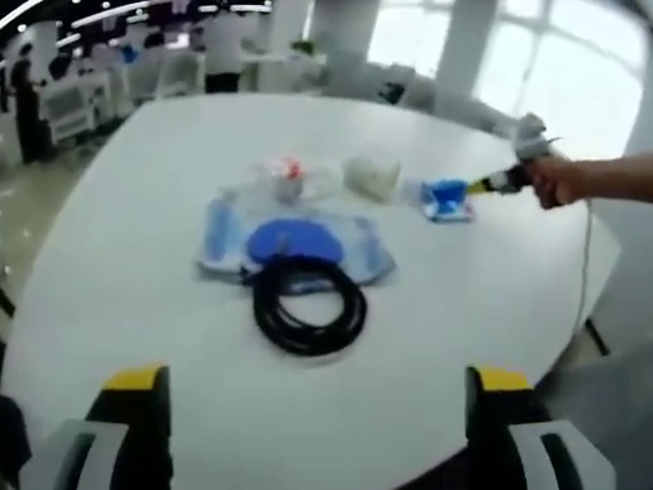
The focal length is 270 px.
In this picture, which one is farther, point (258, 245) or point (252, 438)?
point (258, 245)

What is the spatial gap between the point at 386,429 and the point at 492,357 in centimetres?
16.0

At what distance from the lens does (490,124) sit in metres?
2.185

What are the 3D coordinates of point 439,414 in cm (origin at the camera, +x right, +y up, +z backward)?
(10.5, -15.2, -19.3)

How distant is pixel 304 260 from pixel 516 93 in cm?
283.1

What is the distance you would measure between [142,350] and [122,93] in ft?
11.523

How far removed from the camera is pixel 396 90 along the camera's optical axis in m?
2.217

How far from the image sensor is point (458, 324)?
0.903 ft

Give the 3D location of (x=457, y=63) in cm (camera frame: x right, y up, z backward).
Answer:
(153.0, 210.5, -231.0)

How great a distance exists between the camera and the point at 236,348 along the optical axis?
211 mm

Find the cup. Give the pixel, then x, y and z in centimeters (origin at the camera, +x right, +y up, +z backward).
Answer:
(375, 170), at (7.9, 12.1, -41.8)

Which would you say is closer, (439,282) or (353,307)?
(353,307)

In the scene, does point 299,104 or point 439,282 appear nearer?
point 439,282

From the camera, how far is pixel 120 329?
7.49 inches

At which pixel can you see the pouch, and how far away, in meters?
[290, 238], 0.309 meters

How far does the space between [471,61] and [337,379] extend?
3.302m

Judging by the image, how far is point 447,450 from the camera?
0.166 metres

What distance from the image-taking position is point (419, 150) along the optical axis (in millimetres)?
716

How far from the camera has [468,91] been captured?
91.19 inches

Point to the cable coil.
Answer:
[308,301]
